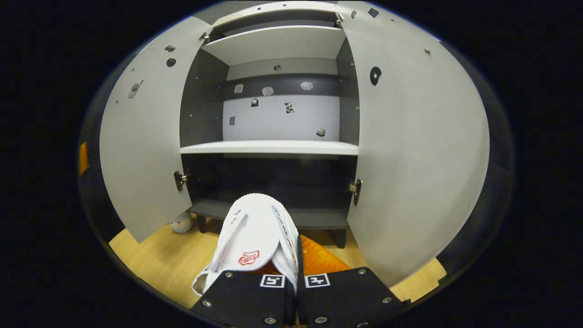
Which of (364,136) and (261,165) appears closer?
(364,136)

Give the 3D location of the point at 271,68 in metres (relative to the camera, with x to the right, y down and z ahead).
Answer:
(-0.089, -0.482, 0.480)

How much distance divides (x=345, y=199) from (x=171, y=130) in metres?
0.583

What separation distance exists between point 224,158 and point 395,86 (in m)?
0.643

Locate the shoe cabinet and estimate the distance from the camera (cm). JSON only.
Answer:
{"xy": [282, 148], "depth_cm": 30.8}

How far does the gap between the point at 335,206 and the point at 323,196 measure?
0.075 m

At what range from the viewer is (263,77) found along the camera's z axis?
0.495m

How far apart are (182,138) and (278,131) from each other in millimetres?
363

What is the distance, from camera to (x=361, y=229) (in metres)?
0.246

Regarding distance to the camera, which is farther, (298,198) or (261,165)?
(261,165)

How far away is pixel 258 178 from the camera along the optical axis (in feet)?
1.992

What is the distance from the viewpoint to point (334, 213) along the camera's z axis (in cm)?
37.1

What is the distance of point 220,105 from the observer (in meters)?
0.513

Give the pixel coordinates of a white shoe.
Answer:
(252, 237)

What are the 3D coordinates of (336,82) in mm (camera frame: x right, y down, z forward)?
(187, -400, 485)

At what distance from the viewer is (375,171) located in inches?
8.61

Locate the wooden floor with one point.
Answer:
[159,264]

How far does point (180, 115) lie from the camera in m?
0.306

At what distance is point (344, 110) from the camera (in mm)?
462
